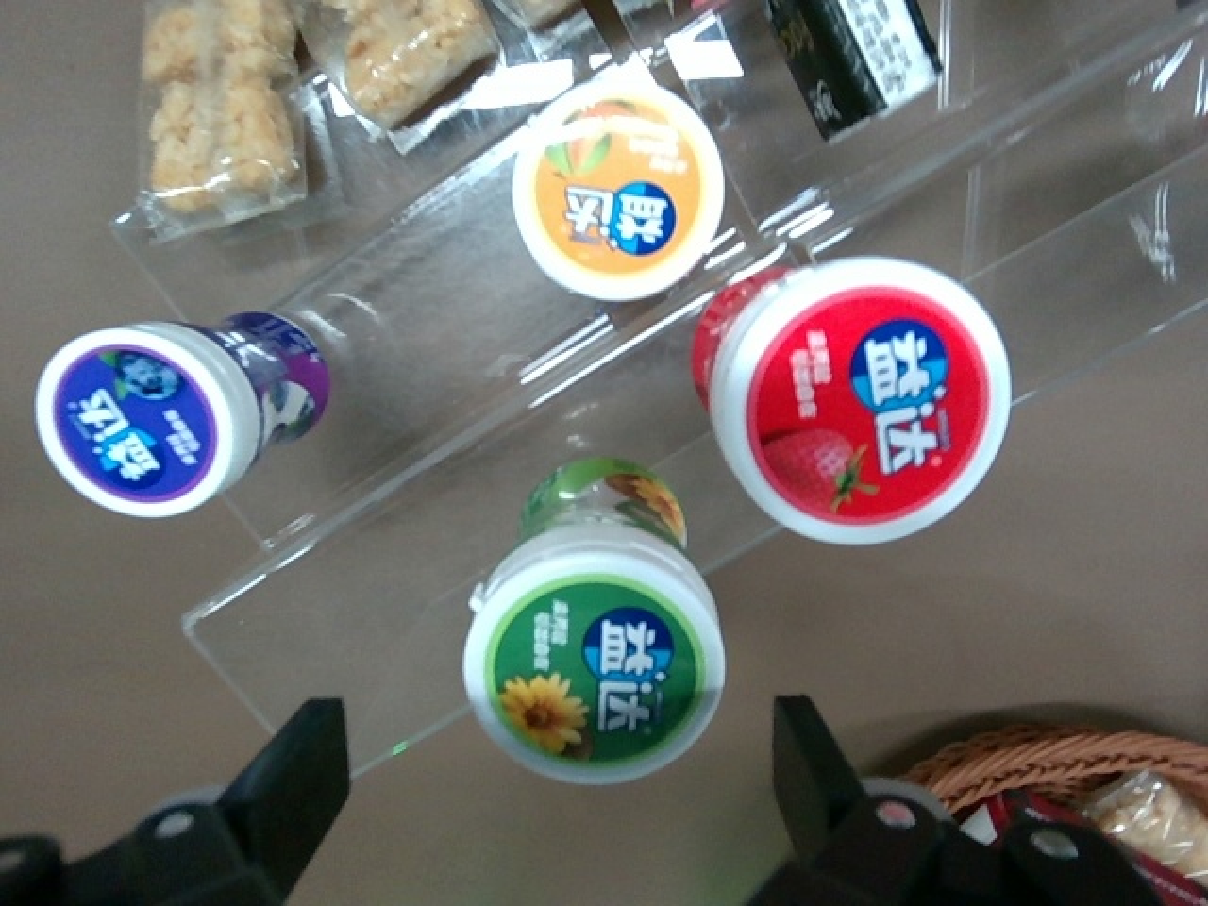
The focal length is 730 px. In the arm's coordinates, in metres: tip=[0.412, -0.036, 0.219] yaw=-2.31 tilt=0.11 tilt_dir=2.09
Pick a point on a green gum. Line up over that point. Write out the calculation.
Green gum: pixel (595, 652)
Going straight down, the gripper lands at: (566, 703)
Error right in the picture ≈ 0.007 m
Error up in the picture ≈ 0.015 m
Picture right, in the arm's axes = (cos(yaw), sin(yaw)) = (cos(-2.31), sin(-2.31)) = (-0.674, -0.739)
Picture up, in the arm's axes = (-sin(yaw), cos(yaw)) = (0.739, -0.674)
Move = error right × picture right + error up × picture up = 0.007 × (-0.674, -0.739) + 0.015 × (0.739, -0.674) = (0.006, -0.015) m
Target = tip + move = (0.412, -0.036) + (0.006, -0.015) = (0.418, -0.051) m
Distance to move = √(0.006² + (-0.015)²) = 0.016 m
Lined up before the move (within 0.02 m)? 0.016 < 0.02, so yes
